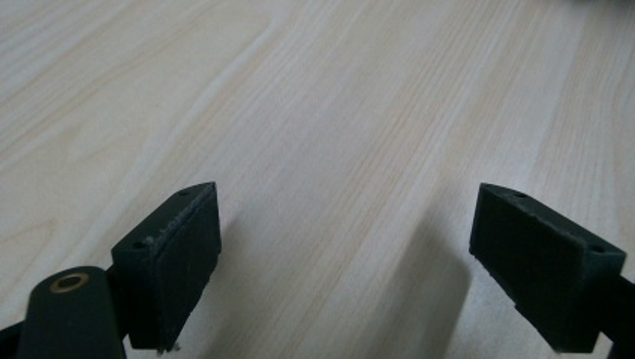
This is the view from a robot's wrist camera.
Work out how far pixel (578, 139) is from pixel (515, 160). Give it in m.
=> 0.030 m
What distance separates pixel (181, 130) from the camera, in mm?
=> 123 mm
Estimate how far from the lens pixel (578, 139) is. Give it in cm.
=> 12.8 cm
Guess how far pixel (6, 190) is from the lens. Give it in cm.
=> 11.0 cm
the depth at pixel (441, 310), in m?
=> 0.101 m
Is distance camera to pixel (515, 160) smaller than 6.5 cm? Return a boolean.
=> false
